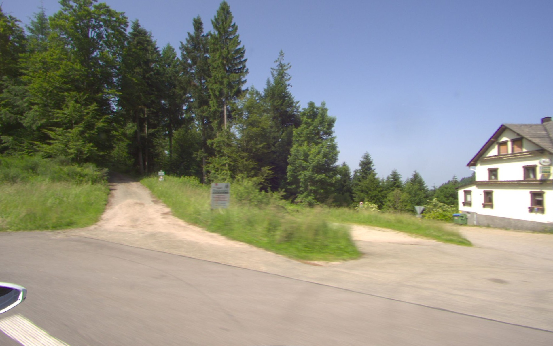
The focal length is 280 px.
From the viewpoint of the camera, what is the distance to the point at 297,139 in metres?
35.7

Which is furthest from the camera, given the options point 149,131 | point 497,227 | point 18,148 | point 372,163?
point 372,163

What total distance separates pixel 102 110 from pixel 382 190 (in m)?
53.7

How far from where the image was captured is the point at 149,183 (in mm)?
27510

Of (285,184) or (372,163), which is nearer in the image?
(285,184)

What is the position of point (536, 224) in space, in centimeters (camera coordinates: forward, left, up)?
(2616, -2404, -414)

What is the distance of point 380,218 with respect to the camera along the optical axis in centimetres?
2766

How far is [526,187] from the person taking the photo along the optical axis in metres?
27.2

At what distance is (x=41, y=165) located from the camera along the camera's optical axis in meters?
22.7

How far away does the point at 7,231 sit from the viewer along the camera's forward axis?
28.5ft

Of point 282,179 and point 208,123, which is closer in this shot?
point 282,179

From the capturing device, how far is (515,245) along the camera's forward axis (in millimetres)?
19064

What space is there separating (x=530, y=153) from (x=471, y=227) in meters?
10.2

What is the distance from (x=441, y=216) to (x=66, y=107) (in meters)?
49.4

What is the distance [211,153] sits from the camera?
44179 mm

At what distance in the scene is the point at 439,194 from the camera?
58396 mm

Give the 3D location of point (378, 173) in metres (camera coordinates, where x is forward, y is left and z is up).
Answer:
(65.61, -23.54, 1.10)

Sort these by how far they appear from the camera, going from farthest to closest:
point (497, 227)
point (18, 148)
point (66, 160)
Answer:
point (18, 148), point (497, 227), point (66, 160)

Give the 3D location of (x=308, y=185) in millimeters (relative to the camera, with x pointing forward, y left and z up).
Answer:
(34303, -3844, -805)

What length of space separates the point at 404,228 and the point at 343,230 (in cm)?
1710

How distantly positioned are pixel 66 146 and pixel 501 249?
3887 centimetres

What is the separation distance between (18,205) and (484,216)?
133 ft

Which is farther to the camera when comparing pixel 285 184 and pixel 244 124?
pixel 285 184
